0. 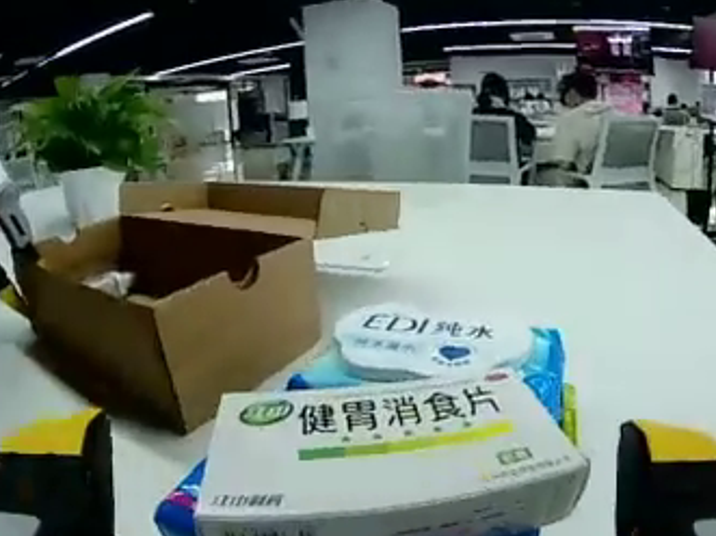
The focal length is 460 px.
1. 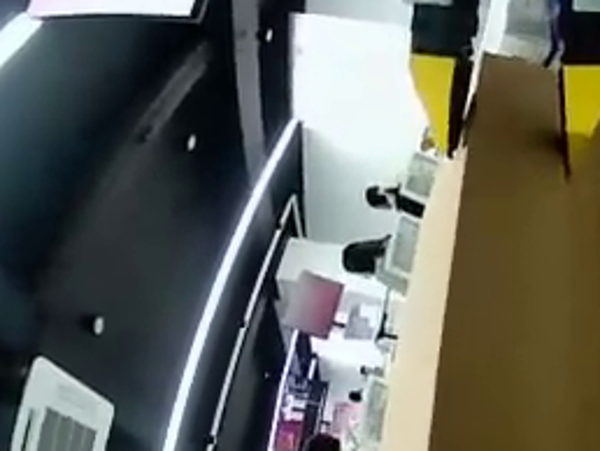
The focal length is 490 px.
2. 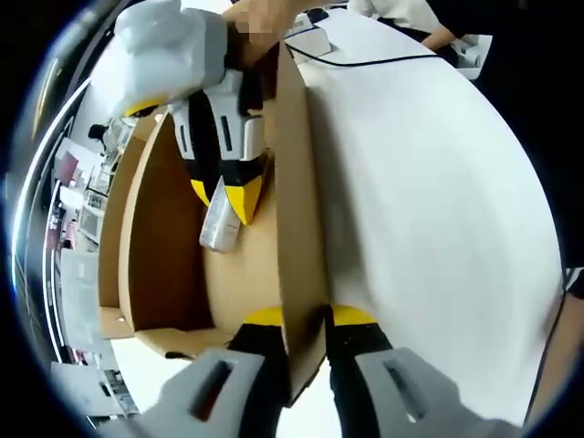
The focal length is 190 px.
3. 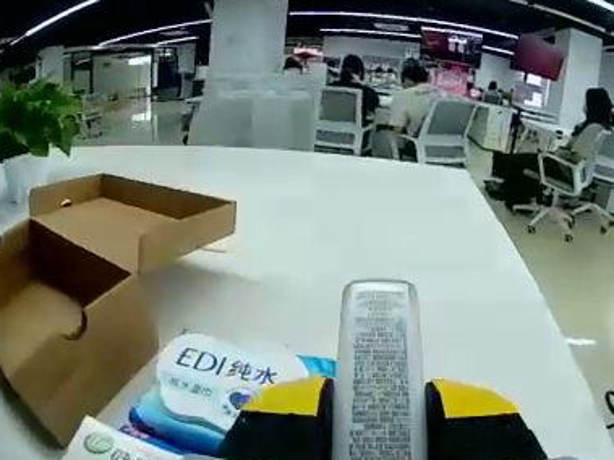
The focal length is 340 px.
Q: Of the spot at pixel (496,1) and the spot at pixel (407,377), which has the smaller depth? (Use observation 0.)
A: It's the spot at pixel (407,377).
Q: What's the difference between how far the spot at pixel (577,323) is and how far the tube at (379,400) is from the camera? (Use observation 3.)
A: That's about 48.2 inches.
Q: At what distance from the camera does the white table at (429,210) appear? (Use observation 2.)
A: The camera is 5.3 inches from the white table at (429,210).
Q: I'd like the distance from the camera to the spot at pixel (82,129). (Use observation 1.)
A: Close to 110.8 inches.
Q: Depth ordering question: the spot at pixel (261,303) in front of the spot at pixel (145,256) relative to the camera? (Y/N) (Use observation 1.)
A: N
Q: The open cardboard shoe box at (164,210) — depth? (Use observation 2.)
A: 6.8 inches.
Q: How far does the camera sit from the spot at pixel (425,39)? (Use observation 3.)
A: The depth is 111.7 inches.
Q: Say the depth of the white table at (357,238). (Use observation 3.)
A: 20.8 inches or so.
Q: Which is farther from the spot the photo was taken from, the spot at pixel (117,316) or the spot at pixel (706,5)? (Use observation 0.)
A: The spot at pixel (706,5), by depth.
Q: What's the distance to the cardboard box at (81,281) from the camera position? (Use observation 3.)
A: It's roughly 13.5 inches from the lens.
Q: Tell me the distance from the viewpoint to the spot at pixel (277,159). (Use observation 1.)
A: Its depth is about 221.1 inches.
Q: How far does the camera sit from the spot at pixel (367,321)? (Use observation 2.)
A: The camera is 3.3 inches from the spot at pixel (367,321).
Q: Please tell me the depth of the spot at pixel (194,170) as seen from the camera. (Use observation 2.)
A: That's 6.3 inches.
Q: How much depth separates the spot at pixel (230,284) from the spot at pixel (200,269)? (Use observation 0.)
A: That's about 5.7 inches.
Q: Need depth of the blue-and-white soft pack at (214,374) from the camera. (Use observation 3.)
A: Approximately 8.3 inches.
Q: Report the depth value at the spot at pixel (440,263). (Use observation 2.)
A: Close to 4.8 inches.
